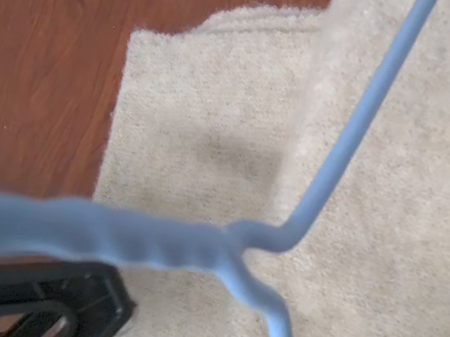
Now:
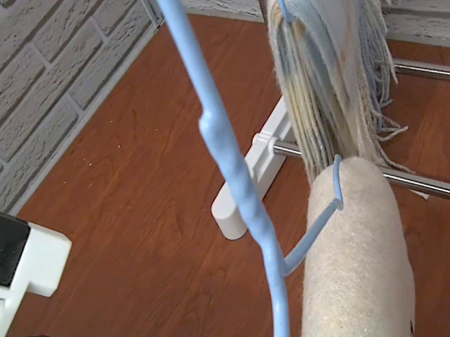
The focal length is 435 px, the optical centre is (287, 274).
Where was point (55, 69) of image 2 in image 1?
out of view
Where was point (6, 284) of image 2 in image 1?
moved
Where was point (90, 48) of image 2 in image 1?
out of view
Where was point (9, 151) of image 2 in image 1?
out of view
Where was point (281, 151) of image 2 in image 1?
out of view
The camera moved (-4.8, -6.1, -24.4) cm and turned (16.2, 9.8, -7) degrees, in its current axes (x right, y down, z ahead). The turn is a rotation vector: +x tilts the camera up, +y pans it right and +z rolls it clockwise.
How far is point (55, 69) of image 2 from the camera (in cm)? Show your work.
In image 1: out of view, so can't triangulate
Depth ~ 71.6 cm
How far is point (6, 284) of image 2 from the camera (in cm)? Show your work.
In image 1: it moved, so can't triangulate
Depth ~ 21.9 cm
